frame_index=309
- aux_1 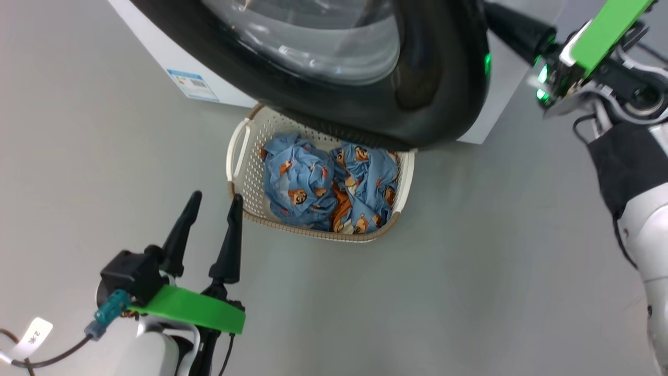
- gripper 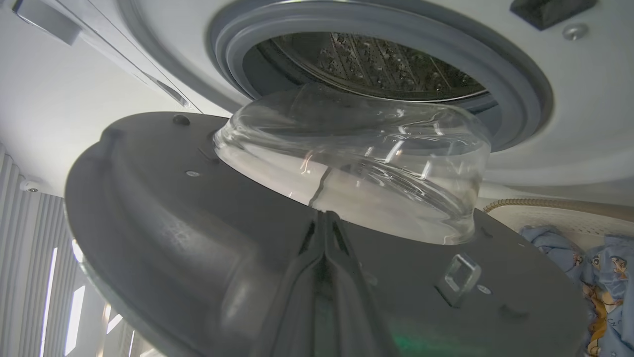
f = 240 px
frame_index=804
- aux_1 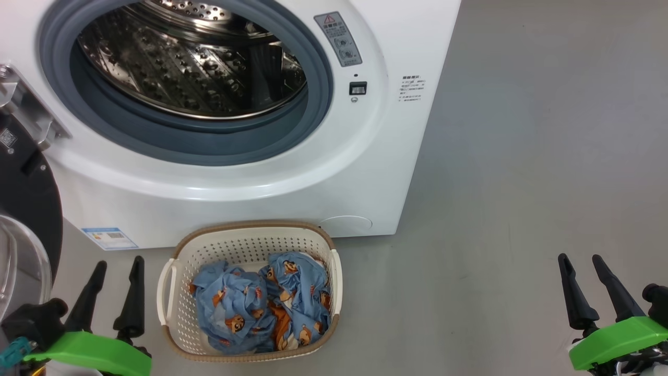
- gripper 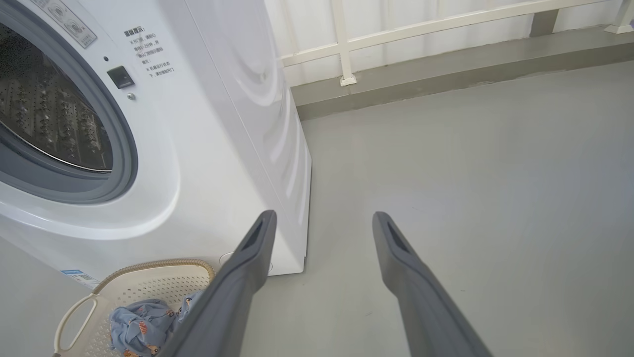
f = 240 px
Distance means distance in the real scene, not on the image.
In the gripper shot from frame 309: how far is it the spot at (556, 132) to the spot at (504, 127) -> 3.9 cm.
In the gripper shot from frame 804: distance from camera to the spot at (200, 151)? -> 33.2 cm.
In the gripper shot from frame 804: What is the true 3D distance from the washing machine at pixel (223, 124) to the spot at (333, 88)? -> 91.2 cm.
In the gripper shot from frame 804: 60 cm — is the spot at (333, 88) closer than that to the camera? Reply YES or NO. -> NO.
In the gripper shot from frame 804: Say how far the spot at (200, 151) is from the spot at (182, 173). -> 5.4 cm.
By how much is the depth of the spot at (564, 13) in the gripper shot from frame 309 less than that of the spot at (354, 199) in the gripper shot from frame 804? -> 59.5 cm.
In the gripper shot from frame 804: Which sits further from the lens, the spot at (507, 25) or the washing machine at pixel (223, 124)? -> The spot at (507, 25).
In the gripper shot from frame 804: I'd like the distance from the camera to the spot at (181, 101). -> 28.9 cm.
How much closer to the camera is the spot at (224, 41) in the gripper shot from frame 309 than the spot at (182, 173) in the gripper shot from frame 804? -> 14.3 cm.
